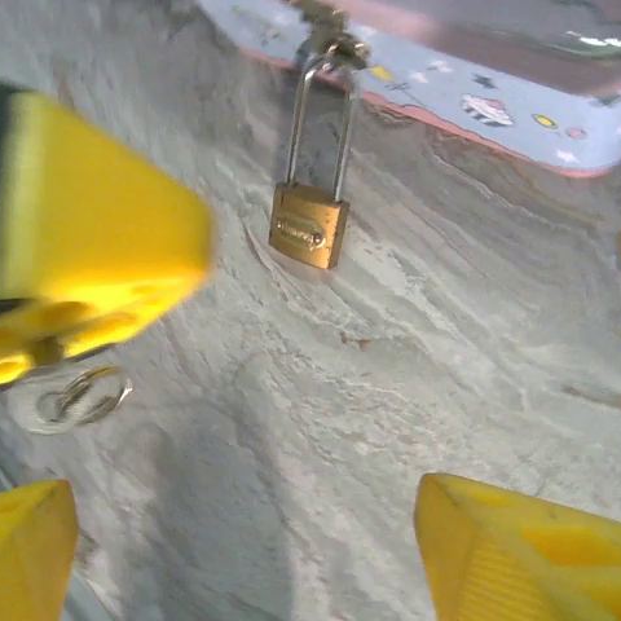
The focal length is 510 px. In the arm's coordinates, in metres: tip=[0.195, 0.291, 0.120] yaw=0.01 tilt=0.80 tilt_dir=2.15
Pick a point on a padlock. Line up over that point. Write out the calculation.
Padlock: pixel (311, 229)
Going straight down, the gripper lands at: (387, 455)
Error right in the picture: about -0.018 m
Error up in the picture: about 0.083 m
Picture right, in the arm's axes = (cos(yaw), sin(yaw)) = (cos(0.01), sin(0.01)) = (1.000, 0.010)
Picture up, in the arm's axes = (-sin(yaw), cos(yaw)) = (-0.010, 1.000)
Move = error right * picture right + error up * picture up = -0.018 * (1.000, 0.010) + 0.083 * (-0.010, 1.000) = (-0.019, 0.083) m
New position = tip + move = (0.195, 0.291) + (-0.019, 0.083) = (0.176, 0.374) m
Length of the move = sqrt((-0.019)^2 + 0.083^2) = 0.085 m
Lined up to begin with (within 0.02 m)? 0.085 >= 0.02, so no
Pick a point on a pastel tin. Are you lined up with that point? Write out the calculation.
Pastel tin: pixel (498, 97)
Going straight down, the gripper lands at: (387, 455)
Error right in the picture: about 0.049 m
Error up in the picture: about 0.102 m
Picture right, in the arm's axes = (cos(yaw), sin(yaw)) = (cos(0.01), sin(0.01)) = (1.000, 0.010)
Picture up, in the arm's axes = (-sin(yaw), cos(yaw)) = (-0.010, 1.000)
Move = error right * picture right + error up * picture up = 0.049 * (1.000, 0.010) + 0.102 * (-0.010, 1.000) = (0.048, 0.102) m
New position = tip + move = (0.195, 0.291) + (0.048, 0.102) = (0.243, 0.393) m
Length of the move = sqrt(0.048^2 + 0.102^2) = 0.113 m
Lined up (within 0.02 m)? 0.113 >= 0.02, so no
